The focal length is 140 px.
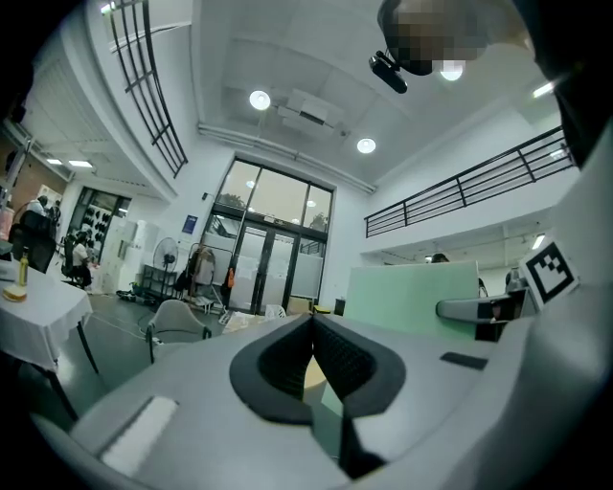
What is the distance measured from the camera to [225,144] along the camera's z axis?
3.42 meters

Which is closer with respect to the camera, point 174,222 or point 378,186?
point 174,222

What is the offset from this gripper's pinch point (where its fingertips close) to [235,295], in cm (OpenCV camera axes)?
(-176.4, 119.6, 306.2)

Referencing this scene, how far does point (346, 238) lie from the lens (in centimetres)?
427.9

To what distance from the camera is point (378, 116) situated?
110.40 inches

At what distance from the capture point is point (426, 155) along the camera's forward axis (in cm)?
293.2

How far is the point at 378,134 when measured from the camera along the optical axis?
3305 mm

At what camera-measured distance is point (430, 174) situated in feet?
9.16

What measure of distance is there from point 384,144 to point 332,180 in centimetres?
198.6

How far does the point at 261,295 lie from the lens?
3.40 m

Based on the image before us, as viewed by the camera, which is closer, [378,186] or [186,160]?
[186,160]

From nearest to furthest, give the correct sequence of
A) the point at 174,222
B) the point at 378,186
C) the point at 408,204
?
1. the point at 174,222
2. the point at 408,204
3. the point at 378,186

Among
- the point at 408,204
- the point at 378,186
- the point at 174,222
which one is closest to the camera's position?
the point at 174,222

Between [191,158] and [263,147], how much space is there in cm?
208.8

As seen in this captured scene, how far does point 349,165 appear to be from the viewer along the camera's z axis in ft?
15.11

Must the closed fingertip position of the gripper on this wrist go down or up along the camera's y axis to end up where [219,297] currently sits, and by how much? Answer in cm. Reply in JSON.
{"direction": "down", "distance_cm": 121.7}

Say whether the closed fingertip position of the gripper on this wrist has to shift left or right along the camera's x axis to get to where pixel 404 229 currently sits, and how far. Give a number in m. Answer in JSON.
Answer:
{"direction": "right", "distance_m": 2.402}

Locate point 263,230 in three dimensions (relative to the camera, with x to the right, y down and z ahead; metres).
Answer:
(-1.160, -0.360, 3.712)

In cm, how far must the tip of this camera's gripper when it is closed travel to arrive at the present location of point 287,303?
383.5

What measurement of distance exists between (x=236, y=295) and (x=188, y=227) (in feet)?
6.51

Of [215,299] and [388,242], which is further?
[388,242]

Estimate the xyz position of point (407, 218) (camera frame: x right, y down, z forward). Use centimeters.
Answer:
(251.6, -63.5, 320.2)

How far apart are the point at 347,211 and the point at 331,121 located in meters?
2.65

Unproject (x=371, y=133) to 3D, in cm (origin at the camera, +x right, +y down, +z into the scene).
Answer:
(181.0, -316.4, 334.8)

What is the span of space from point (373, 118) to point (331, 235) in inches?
137.31

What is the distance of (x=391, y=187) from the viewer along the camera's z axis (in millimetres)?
3955

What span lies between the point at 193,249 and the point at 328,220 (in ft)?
12.44
